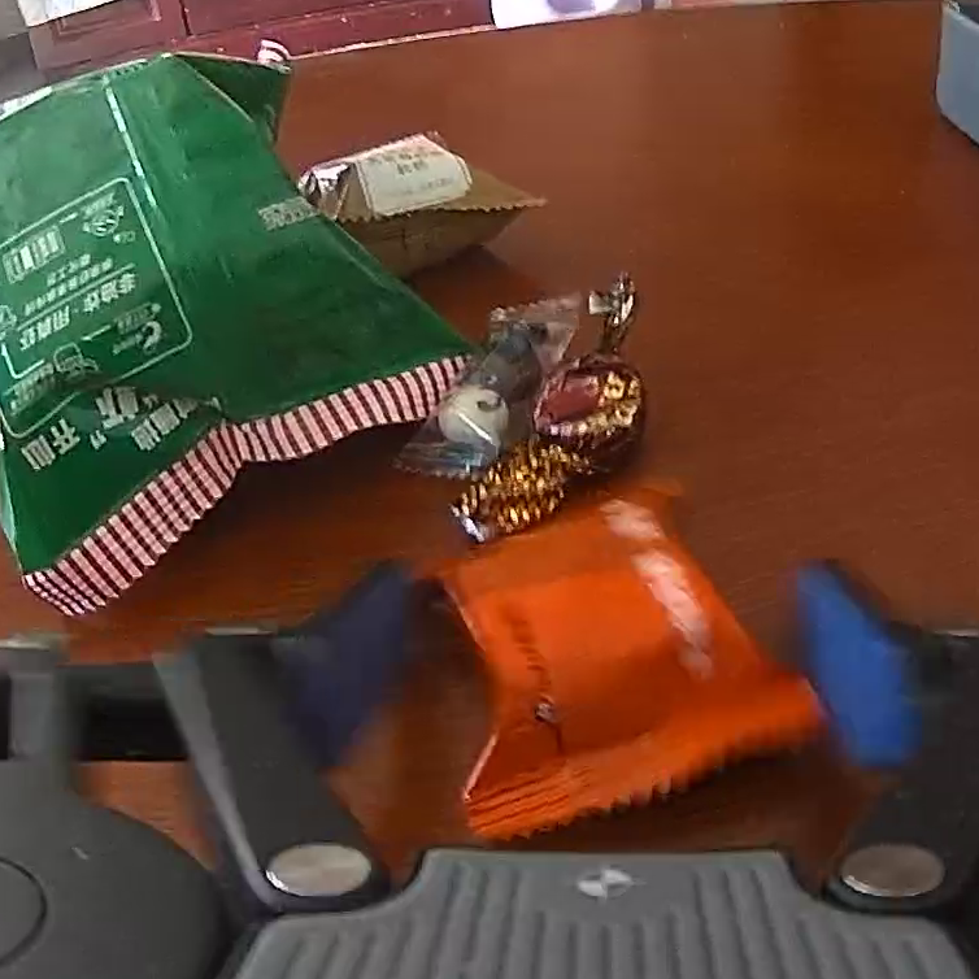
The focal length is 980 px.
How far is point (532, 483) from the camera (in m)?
0.180
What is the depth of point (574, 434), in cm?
18.5
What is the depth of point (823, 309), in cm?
23.4
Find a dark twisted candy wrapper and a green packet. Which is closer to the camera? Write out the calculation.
Dark twisted candy wrapper: at (592, 404), depth ≈ 18.9 cm
Green packet: at (166, 322), depth ≈ 16.1 cm
Comparison: 16.1 < 18.9
Closer: green packet
